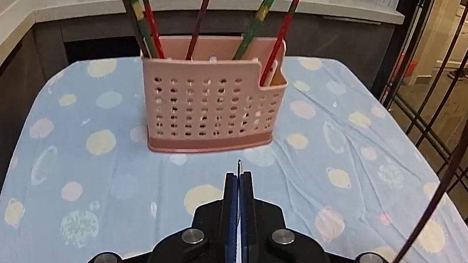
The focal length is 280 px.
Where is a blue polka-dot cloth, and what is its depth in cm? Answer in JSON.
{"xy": [86, 189], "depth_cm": 31.1}
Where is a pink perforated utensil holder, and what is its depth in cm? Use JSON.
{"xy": [205, 104], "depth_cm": 34.6}
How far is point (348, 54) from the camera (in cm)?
105.1
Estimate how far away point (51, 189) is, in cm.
29.8
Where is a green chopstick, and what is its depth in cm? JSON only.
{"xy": [142, 21], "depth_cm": 25.2}
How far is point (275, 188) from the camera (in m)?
0.361
